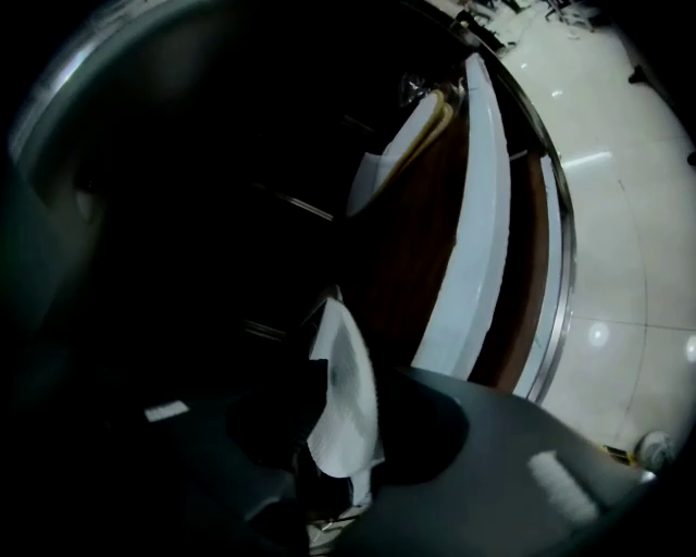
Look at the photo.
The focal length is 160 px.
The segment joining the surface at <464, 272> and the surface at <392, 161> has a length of 18.8 cm.
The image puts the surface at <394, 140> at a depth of 18.1 cm.
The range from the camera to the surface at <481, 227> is 7.3 cm.
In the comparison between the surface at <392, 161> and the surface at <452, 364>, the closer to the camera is the surface at <452, 364>.
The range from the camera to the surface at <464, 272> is 7.6 cm.
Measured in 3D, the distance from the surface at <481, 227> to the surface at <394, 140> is 19.2 cm.
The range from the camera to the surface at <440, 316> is 8.0 cm.
